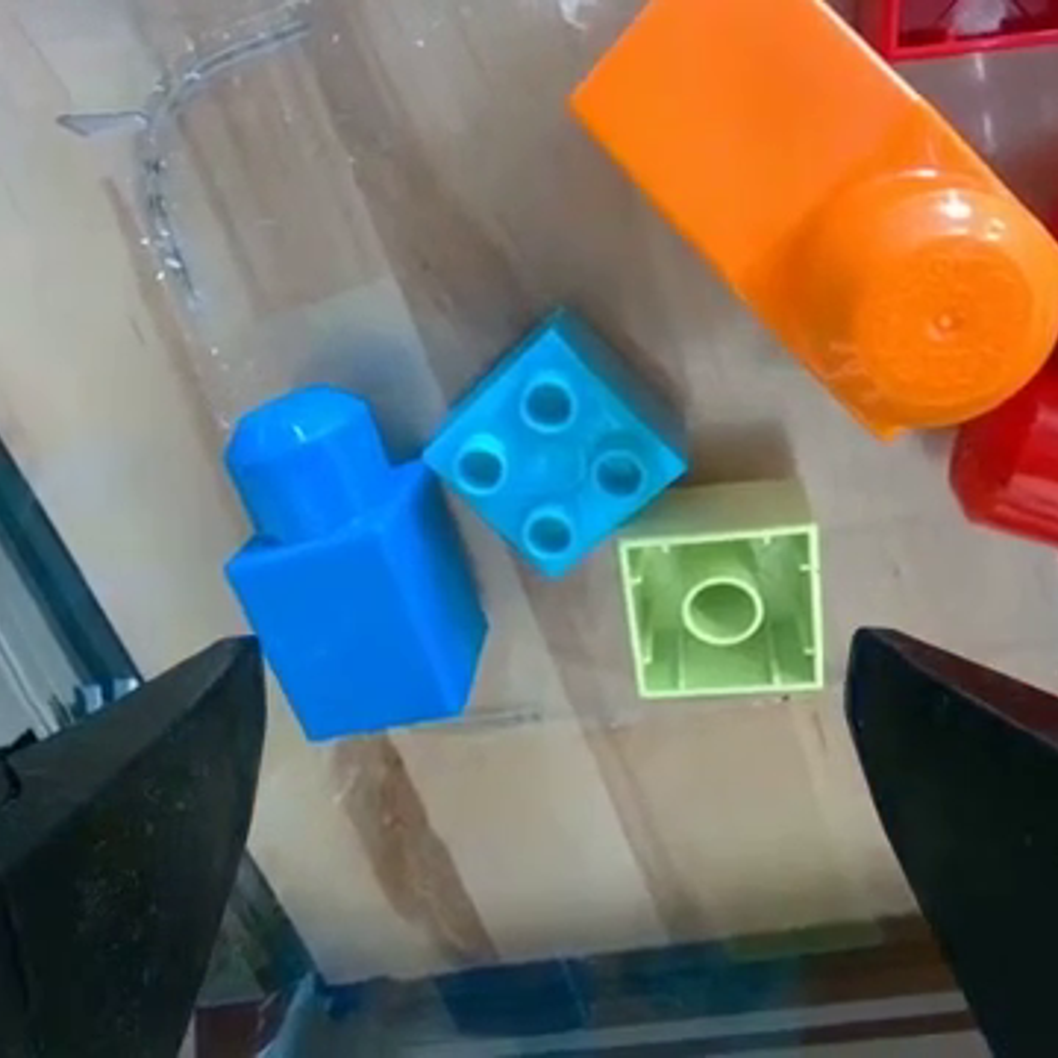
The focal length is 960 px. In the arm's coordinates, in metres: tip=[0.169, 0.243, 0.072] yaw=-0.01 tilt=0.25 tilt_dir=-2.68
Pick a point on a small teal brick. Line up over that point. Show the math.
Small teal brick: pixel (556, 451)
Where the gripper would land: (629, 490)
Gap right in the picture ≈ -0.013 m
Gap up in the picture ≈ 0.004 m
Picture right, in the arm's axes = (cos(yaw), sin(yaw)) = (cos(-0.01), sin(-0.01)) = (1.000, -0.010)
Picture up, in the arm's axes = (-sin(yaw), cos(yaw)) = (0.010, 1.000)
Move = gap right · picture right + gap up · picture up = -0.013 · (1.000, -0.010) + 0.004 · (0.010, 1.000) = (-0.013, 0.004) m
Goal = tip + move = (0.169, 0.243) + (-0.013, 0.004) = (0.156, 0.247) m
Distance to move = √((-0.013)² + 0.004²) = 0.014 m
Lined up already (within 0.02 m)? 0.014 < 0.02, so yes
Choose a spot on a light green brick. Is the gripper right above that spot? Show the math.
Light green brick: pixel (718, 553)
Where the gripper would land: (629, 490)
Gap right in the picture ≈ 0.015 m
Gap up in the picture ≈ -0.013 m
Picture right, in the arm's axes = (cos(yaw), sin(yaw)) = (cos(-0.01), sin(-0.01)) = (1.000, -0.010)
Picture up, in the arm's axes = (-sin(yaw), cos(yaw)) = (0.010, 1.000)
Move = gap right · picture right + gap up · picture up = 0.015 · (1.000, -0.010) + (-0.013) · (0.010, 1.000) = (0.015, -0.013) m
Goal = tip + move = (0.169, 0.243) + (0.015, -0.013) = (0.184, 0.230) m
Distance to move = √(0.015² + (-0.013)²) = 0.01985 m
Lined up (within 0.02 m)? 0.01985 < 0.02, so yes
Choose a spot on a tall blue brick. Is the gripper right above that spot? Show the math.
Tall blue brick: pixel (354, 577)
Where the gripper would land: (629, 490)
Gap right in the picture ≈ -0.045 m
Gap up in the picture ≈ -0.016 m
Picture right, in the arm's axes = (cos(yaw), sin(yaw)) = (cos(-0.01), sin(-0.01)) = (1.000, -0.010)
Picture up, in the arm's axes = (-sin(yaw), cos(yaw)) = (0.010, 1.000)
Move = gap right · picture right + gap up · picture up = -0.045 · (1.000, -0.010) + (-0.016) · (0.010, 1.000) = (-0.045, -0.016) m
Goal = tip + move = (0.169, 0.243) + (-0.045, -0.016) = (0.124, 0.227) m
Distance to move = √((-0.045)² + (-0.016)²) = 0.048 m
Lined up (within 0.02 m)? 0.048 ≥ 0.02, so no
